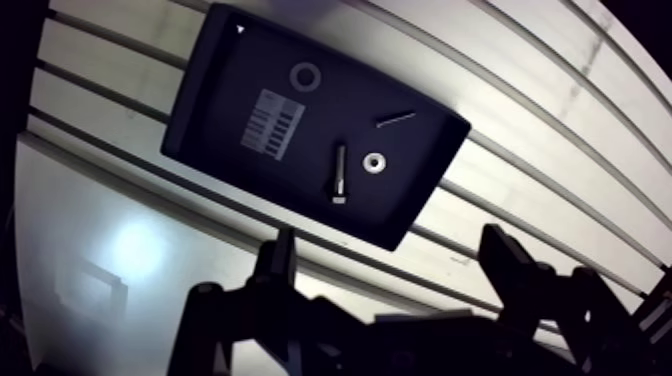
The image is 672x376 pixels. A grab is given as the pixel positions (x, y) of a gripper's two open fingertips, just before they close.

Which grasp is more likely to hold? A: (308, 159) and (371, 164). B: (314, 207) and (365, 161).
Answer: A

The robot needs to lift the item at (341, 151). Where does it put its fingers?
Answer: [[307, 171], [372, 171]]

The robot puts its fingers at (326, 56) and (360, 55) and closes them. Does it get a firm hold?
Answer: No

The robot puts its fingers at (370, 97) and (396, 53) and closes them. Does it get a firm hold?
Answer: Yes

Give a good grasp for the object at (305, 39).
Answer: [[336, 70], [351, 40]]

